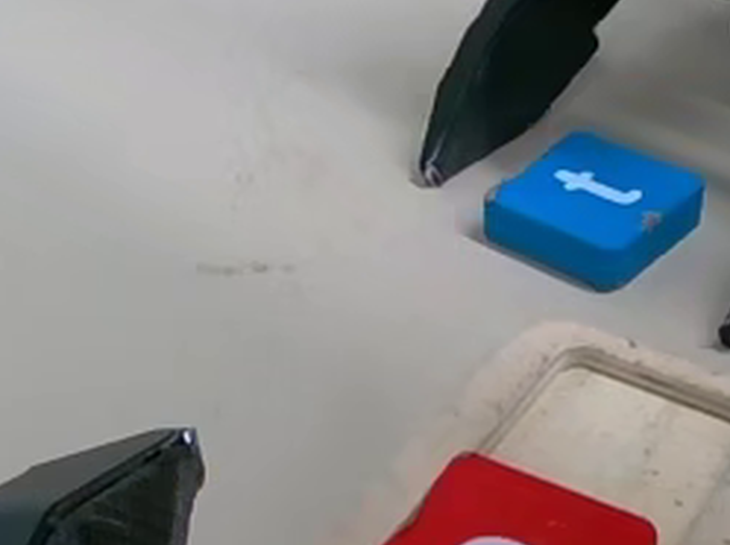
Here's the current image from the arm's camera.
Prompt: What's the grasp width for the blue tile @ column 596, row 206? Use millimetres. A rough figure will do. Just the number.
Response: 32

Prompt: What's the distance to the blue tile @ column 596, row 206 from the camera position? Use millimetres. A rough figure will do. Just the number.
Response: 209

